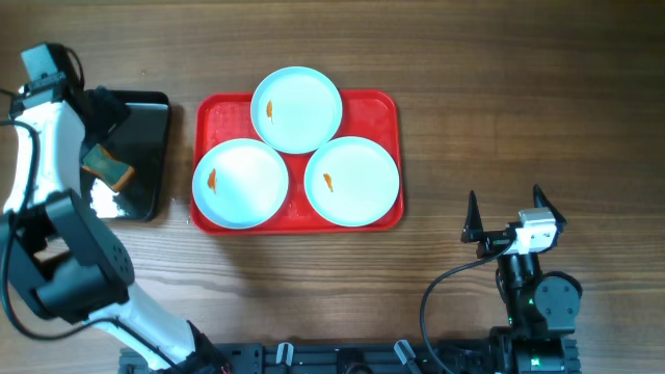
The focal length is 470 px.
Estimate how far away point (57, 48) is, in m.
0.665
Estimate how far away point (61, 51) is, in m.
0.669
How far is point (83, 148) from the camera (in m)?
0.761
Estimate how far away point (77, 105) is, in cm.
60.4
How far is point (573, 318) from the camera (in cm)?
58.0
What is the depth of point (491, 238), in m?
0.686
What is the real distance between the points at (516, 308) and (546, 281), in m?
0.085
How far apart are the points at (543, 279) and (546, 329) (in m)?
0.060
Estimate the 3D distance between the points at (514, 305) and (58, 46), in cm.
73.9
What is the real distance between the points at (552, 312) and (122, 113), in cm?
71.7
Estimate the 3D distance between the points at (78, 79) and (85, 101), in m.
0.074
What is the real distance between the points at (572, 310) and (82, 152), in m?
0.747
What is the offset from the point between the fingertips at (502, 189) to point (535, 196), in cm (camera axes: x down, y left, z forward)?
1.1, -5.0, -0.5
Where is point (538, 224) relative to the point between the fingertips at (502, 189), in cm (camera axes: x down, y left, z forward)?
5.5, -5.6, -0.2
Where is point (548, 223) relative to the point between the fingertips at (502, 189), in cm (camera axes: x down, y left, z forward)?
5.1, -5.5, -3.8
